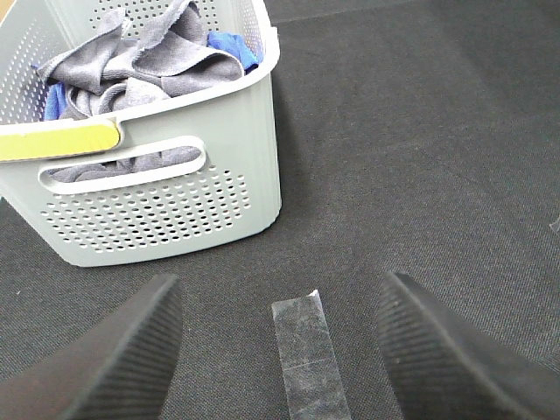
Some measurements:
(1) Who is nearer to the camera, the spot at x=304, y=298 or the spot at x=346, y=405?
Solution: The spot at x=346, y=405.
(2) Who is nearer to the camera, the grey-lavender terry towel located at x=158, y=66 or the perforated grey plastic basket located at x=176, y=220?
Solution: The perforated grey plastic basket.
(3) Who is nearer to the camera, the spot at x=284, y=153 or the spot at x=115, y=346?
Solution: The spot at x=115, y=346.
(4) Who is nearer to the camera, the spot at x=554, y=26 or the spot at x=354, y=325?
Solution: The spot at x=354, y=325.
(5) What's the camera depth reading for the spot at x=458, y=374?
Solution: 75 millimeters.
